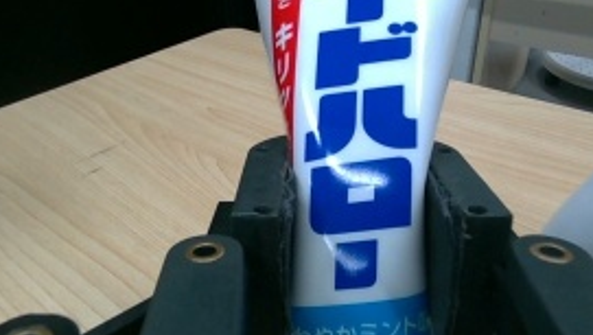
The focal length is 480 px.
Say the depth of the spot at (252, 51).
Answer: 0.538m.
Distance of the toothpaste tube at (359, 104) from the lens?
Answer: 0.088m.
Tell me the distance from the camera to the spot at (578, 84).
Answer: 1.655m.
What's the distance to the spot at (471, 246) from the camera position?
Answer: 0.074m.
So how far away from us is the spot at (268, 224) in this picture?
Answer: 0.075m.
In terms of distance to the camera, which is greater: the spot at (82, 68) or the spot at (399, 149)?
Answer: The spot at (82, 68).
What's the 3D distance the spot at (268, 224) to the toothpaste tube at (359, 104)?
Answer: 0.029m.
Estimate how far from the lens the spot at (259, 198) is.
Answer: 0.080m.
